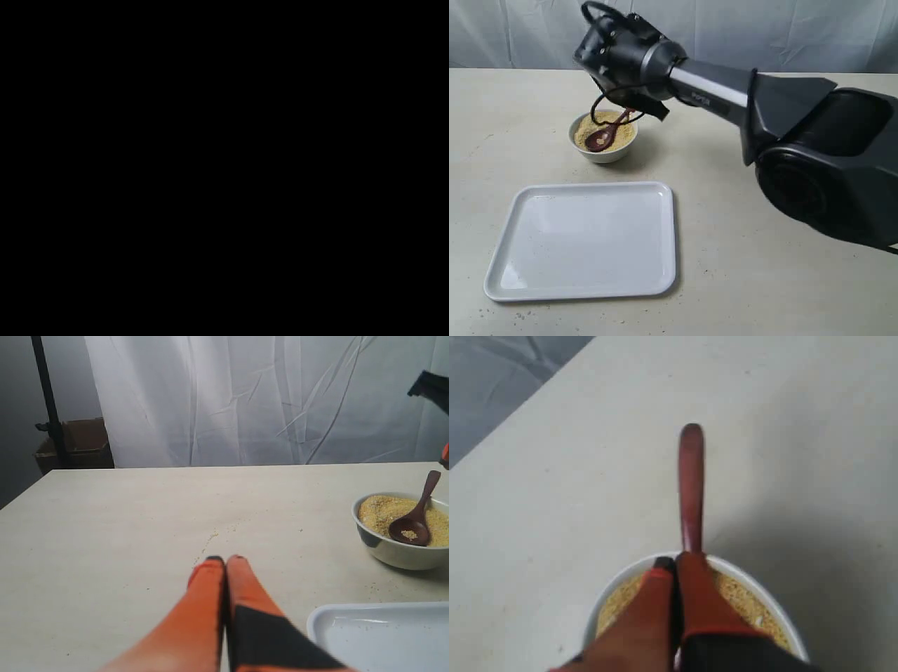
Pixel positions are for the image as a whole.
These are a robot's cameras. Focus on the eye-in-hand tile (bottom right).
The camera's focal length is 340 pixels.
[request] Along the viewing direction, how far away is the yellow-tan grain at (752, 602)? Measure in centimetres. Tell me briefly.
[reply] Roughly 17.2 centimeters.
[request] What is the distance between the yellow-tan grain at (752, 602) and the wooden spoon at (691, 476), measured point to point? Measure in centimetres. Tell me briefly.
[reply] About 7.0 centimeters apart.
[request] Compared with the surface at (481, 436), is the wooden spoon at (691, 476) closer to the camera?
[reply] yes
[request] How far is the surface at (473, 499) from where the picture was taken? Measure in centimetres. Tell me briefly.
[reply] The camera is 35.3 centimeters from the surface at (473, 499).
